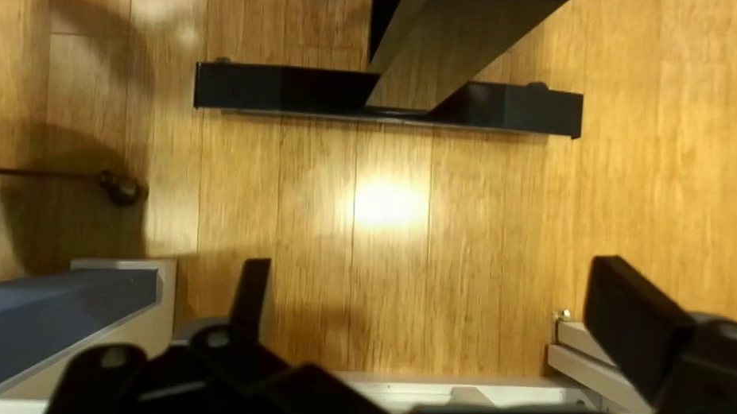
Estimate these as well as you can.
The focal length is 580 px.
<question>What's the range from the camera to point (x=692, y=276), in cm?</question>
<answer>108.3 centimetres</answer>
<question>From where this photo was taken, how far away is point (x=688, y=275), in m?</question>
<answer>1.083 metres</answer>
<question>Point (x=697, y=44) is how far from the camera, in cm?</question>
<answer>109.9 centimetres</answer>
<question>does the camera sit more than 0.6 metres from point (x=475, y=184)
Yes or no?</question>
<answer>yes</answer>
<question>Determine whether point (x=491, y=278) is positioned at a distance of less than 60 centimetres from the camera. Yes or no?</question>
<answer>no</answer>
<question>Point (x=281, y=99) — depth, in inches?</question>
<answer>35.5 inches</answer>
